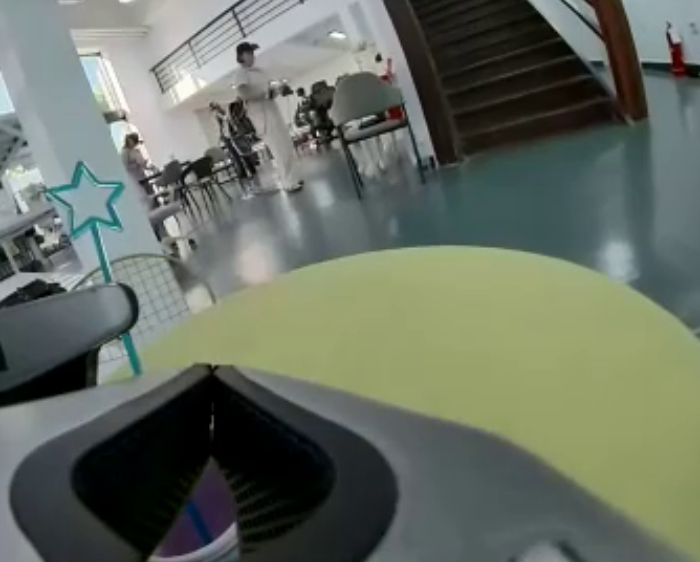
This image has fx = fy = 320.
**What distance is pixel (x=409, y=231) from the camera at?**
Roughly 158.0 cm.

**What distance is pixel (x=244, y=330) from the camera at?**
Roughly 38.6 cm.

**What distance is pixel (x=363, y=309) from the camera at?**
Roughly 38.4 cm.

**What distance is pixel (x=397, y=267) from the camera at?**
Roughly 43.6 cm.

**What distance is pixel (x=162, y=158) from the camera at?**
Roughly 550.7 cm.

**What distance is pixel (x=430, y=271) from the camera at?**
Roughly 40.8 cm.

